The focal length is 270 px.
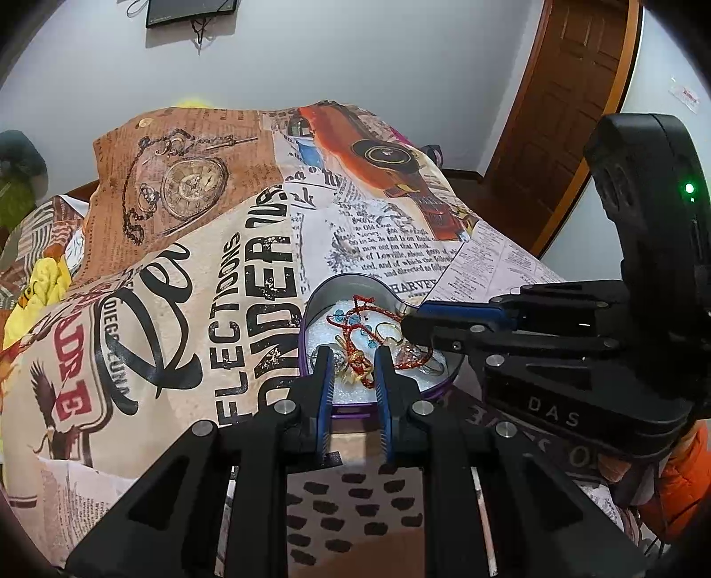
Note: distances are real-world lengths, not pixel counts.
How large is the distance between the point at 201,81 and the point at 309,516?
1.416 metres

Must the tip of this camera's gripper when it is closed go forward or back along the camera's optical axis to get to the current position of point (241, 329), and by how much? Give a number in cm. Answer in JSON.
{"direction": "forward", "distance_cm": 4.8}

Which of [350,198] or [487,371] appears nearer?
[487,371]

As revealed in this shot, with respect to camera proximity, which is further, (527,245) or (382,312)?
(527,245)

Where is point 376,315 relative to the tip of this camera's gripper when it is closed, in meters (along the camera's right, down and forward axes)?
(0.013, -0.016, 0.048)

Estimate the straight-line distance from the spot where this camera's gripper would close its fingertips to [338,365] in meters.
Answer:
0.017

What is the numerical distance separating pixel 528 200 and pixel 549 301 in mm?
1979

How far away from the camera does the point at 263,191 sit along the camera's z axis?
32.3cm

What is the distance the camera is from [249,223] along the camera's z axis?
0.247 meters

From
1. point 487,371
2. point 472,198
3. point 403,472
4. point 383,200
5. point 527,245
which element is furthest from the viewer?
point 472,198

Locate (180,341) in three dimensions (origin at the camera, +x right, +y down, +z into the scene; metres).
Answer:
(-0.133, 0.041, 0.173)

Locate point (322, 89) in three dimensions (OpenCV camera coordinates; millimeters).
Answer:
(-168, -993, 1109)

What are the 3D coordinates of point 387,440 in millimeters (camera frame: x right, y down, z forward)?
(9, 46, 72)

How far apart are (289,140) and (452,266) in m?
0.436

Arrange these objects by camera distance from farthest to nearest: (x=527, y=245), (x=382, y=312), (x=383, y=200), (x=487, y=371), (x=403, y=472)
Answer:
(x=527, y=245) → (x=383, y=200) → (x=382, y=312) → (x=403, y=472) → (x=487, y=371)

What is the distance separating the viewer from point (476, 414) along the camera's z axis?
0.150 m

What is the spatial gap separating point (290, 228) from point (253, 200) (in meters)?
0.121

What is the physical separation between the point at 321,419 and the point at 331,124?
69.5 centimetres

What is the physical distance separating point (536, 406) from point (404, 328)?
0.298 feet

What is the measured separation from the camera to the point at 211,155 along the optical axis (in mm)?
409

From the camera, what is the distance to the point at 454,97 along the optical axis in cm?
139.3

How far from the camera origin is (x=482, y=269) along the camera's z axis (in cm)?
26.2

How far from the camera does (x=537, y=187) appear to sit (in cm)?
151.1

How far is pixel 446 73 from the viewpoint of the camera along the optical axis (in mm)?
1231

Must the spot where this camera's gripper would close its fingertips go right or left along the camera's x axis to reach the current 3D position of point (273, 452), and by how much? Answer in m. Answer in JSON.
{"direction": "left", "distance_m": 0.021}

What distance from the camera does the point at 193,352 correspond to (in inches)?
6.11
